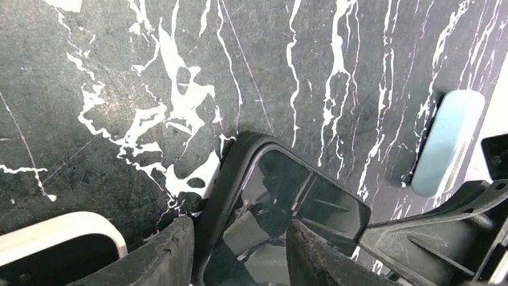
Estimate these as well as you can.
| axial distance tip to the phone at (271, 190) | 0.020 metres |
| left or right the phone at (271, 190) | right |
